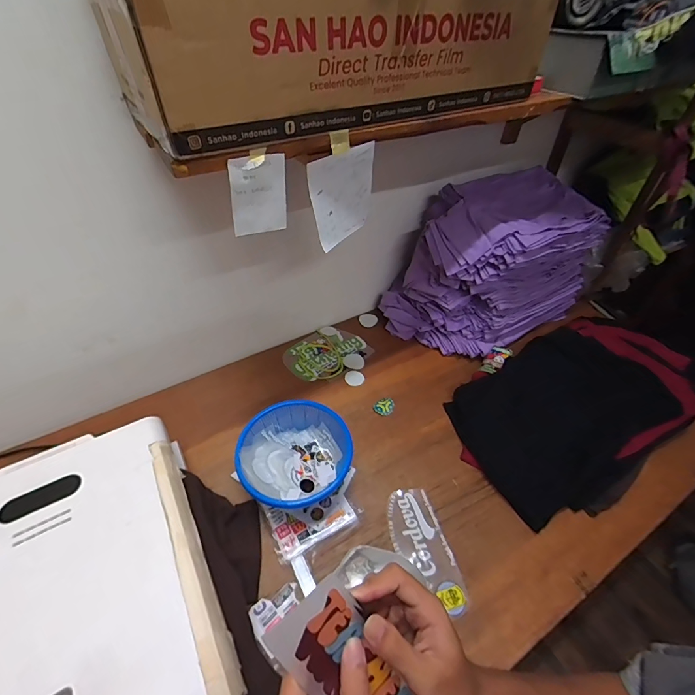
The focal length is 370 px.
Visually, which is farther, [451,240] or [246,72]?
[451,240]

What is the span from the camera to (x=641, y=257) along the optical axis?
122.1 centimetres

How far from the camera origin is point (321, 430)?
862 mm

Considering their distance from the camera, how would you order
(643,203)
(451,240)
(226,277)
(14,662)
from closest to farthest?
(14,662) < (451,240) < (226,277) < (643,203)

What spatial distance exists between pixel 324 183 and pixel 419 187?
623 millimetres

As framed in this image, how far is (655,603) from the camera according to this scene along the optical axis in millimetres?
1339

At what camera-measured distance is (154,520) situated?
0.607 m

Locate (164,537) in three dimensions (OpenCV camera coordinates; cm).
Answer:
(-29.4, 30.6, 59.1)

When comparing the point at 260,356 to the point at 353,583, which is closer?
the point at 353,583

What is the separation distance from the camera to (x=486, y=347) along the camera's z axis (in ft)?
3.521

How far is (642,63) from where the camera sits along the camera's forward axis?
0.649 meters

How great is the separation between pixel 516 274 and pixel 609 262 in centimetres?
50.5

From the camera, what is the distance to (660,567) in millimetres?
1403

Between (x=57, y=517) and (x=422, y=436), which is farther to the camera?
(x=422, y=436)

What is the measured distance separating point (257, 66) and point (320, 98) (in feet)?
0.288

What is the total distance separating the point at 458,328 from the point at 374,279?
0.316 meters

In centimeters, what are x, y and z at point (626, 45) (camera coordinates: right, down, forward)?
(47.5, -51.3, 62.6)

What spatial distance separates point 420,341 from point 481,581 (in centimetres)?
65.1

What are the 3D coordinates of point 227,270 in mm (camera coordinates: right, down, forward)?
(-339, -219, 1041)

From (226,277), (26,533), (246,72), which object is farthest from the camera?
(226,277)

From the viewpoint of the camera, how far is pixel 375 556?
69.5 cm

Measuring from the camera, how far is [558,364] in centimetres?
99.8

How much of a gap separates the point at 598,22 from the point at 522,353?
0.712 meters
